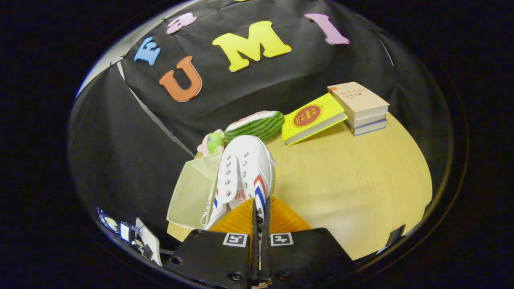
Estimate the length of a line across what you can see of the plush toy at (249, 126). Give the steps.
True size ≈ 24.1 cm
Edge pixels: (228, 126), (281, 126)
Apparent size = 281 - 228 = 53 px
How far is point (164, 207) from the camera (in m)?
0.781
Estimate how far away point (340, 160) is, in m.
0.384
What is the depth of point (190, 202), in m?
0.405
